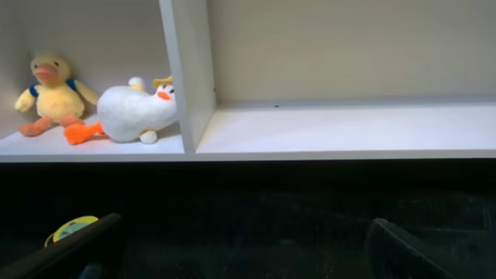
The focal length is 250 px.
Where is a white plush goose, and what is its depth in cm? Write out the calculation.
Pixel: (132, 114)
Edge pixels: (120, 86), (121, 141)
Size in the image = sqrt((121 - 120)^2 + (141 - 86)^2) = 55 px
True size: about 7.3 cm
Depth = focal length * true size / size in the image = 250 * 7.3 / 55 = 33.2 cm
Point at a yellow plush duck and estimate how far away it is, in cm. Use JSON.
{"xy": [51, 92], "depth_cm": 39.6}
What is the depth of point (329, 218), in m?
0.317
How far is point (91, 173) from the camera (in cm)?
44.3
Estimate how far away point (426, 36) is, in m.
0.416
